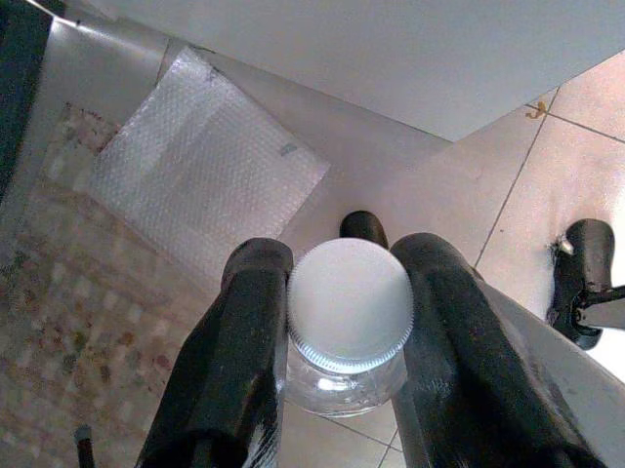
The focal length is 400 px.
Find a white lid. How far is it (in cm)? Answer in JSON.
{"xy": [350, 303], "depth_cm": 8.1}
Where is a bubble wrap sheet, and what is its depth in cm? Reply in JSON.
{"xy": [204, 175], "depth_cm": 63.4}
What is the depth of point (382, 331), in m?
0.08
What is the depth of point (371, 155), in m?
0.61
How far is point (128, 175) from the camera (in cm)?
65.7
